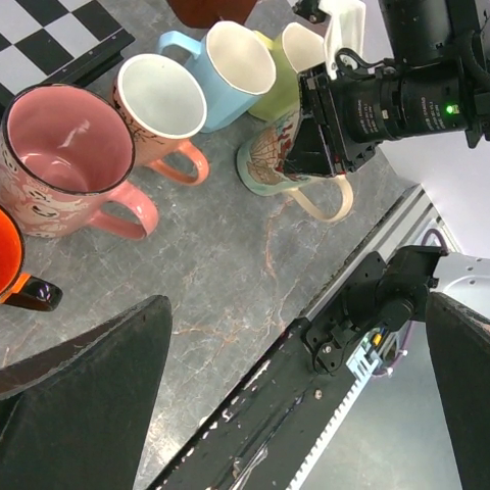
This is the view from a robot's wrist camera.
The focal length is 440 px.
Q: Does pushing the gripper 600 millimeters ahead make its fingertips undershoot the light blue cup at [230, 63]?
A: no
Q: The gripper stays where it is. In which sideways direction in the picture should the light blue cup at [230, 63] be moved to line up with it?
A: right
